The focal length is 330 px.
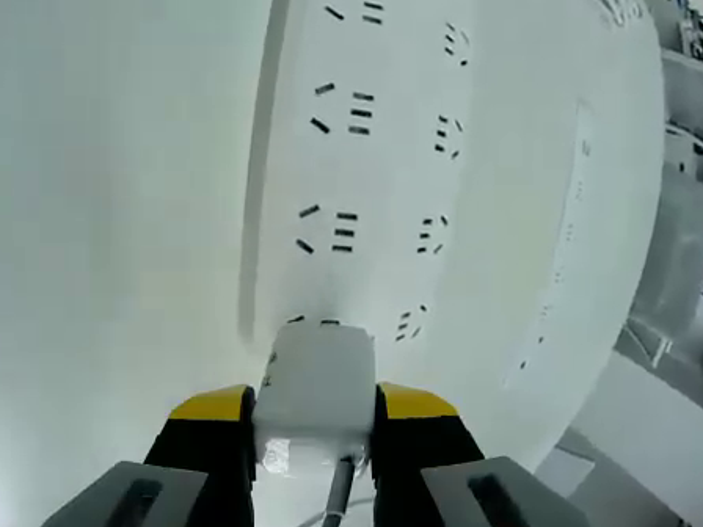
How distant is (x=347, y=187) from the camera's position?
122 millimetres

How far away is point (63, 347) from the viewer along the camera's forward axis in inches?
4.58

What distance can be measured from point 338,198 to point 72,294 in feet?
0.42

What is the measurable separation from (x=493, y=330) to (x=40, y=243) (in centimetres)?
31.4

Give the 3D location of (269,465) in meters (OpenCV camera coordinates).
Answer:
(-0.023, 0.062, 0.086)

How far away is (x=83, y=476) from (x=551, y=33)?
0.50 m

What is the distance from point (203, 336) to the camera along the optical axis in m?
0.15

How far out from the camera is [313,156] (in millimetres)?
117

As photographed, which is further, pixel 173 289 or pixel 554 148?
pixel 554 148

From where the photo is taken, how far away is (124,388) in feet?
0.46

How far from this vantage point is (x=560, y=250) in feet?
0.93

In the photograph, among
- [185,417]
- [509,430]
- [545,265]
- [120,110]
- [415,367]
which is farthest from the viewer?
[509,430]

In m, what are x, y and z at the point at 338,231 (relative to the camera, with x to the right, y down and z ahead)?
(-0.005, -0.012, 0.126)

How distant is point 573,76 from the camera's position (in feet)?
0.72

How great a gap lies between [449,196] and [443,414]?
0.323ft

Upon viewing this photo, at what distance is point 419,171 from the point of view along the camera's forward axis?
0.434 ft

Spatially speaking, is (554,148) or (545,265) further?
(545,265)

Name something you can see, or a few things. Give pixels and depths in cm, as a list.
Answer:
- white charger (319, 396): 9.3 cm
- strip (355, 137): 11.7 cm
